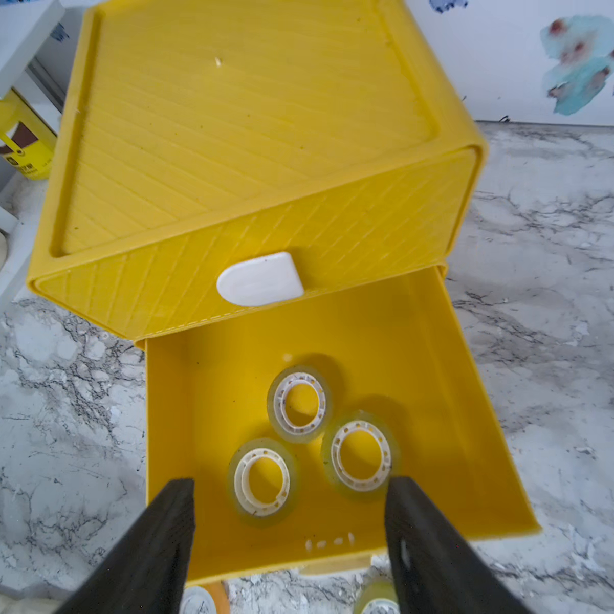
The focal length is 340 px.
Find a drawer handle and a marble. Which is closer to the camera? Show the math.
Drawer handle: pixel (259, 282), depth ≈ 15.3 cm
Marble: pixel (610, 259), depth ≈ 30.5 cm
Comparison: 15.3 < 30.5
Closer to the camera: drawer handle
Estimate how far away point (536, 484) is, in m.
0.255
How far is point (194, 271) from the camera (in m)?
0.152
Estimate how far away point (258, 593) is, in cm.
26.8
